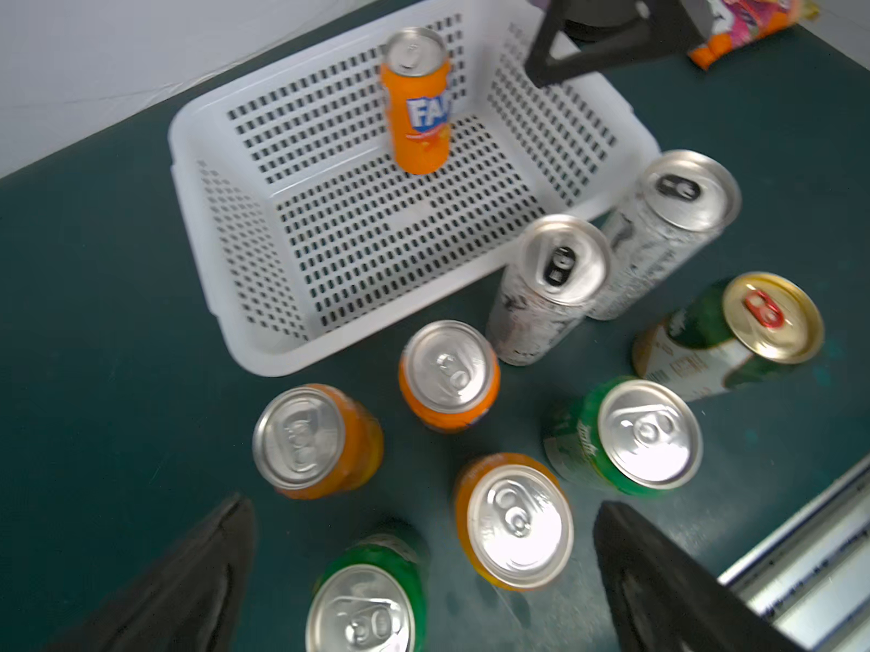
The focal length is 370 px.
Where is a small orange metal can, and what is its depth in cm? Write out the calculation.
Location: (449, 374)
Opposite edges: (417, 332), (481, 418)
Apparent size = √((481 − 417)² + (418 − 332)²) = 107 px
Actual size ≈ 6.2 cm
Distance = focal length × actual size / apparent size = 370 × 6.2 / 107 = 21.4 cm
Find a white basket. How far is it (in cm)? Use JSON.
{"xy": [329, 240], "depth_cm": 38.5}
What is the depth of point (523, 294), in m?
0.21
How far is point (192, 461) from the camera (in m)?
0.32
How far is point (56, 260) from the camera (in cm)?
40.5
